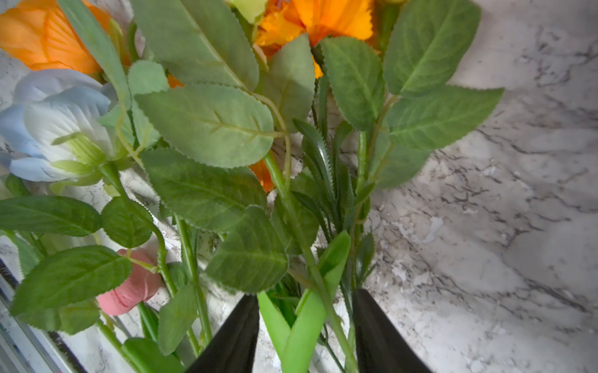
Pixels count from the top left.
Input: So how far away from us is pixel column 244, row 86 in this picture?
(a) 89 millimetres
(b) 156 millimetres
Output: (a)
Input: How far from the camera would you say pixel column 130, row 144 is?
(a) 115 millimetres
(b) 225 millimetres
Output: (a)
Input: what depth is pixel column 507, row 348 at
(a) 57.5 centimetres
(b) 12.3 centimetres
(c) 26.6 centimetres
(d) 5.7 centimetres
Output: (b)
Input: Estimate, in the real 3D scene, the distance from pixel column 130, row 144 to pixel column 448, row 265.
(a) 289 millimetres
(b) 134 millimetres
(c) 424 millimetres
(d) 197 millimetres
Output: (d)
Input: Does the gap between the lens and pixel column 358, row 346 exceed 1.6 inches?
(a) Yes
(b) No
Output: (a)
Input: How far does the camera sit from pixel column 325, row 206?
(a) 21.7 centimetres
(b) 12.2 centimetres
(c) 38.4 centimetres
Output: (b)
